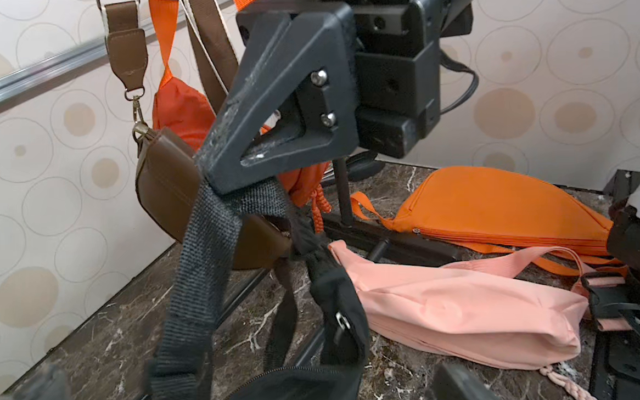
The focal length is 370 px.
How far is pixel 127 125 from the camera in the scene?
693 millimetres

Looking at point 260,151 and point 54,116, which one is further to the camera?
point 54,116

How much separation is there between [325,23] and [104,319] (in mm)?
714

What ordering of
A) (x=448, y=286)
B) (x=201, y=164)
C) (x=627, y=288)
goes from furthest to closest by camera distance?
(x=627, y=288), (x=448, y=286), (x=201, y=164)

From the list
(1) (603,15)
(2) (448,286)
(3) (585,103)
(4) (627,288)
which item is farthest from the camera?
(3) (585,103)

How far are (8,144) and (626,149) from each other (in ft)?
3.474

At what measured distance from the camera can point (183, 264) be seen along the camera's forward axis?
0.480ft

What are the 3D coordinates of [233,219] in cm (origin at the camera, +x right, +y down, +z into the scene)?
(-3.8, 0.8, 15.7)

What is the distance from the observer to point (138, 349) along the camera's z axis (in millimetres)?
595

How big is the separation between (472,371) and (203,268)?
465 mm

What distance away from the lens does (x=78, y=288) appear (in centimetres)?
67.0

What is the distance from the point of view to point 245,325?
0.607 meters

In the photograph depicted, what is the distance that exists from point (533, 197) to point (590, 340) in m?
0.228

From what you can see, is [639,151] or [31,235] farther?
[639,151]

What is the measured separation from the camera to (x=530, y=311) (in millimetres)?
465

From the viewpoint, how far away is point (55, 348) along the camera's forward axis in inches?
25.01

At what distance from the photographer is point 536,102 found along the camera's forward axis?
77.4cm

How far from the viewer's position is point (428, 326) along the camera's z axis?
472 mm

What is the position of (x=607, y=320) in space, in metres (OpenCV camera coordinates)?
(0.332, 0.131, 0.518)

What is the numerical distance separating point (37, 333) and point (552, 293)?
2.660 ft

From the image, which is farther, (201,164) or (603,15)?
(603,15)

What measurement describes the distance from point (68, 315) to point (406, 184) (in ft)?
2.422

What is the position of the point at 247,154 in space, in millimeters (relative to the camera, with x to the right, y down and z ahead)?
(-32, -19, 157)
